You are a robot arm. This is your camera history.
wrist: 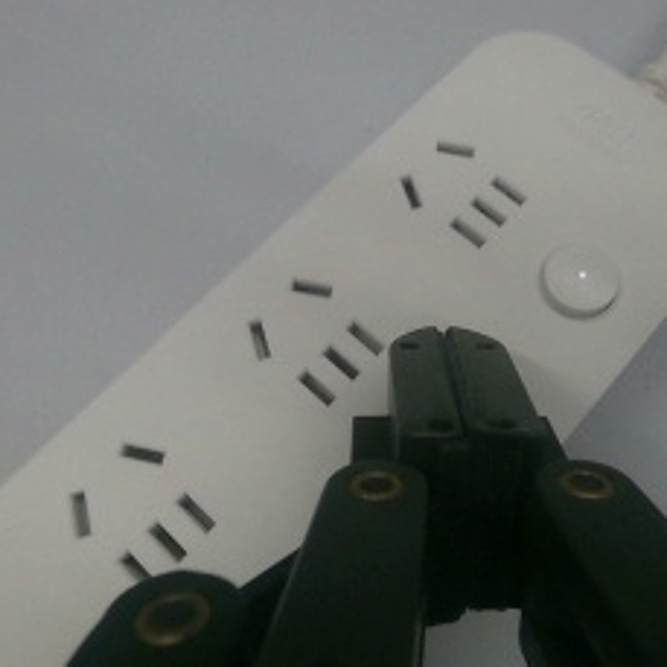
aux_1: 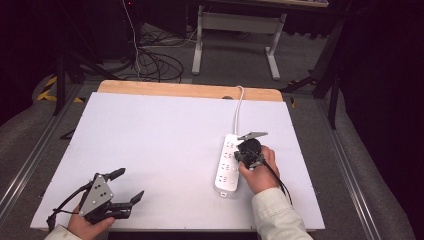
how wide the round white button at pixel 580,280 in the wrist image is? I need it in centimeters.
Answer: About 1.4 centimeters.
